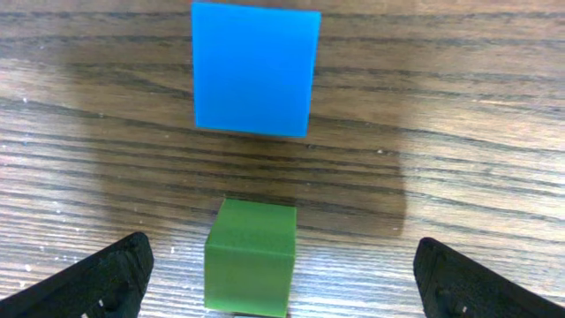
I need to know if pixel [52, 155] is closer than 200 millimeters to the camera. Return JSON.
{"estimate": true}

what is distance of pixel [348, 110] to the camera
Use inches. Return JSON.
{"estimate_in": 3.5}

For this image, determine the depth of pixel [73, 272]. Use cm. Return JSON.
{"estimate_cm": 7.0}

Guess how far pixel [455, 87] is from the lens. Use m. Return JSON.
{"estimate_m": 0.086}

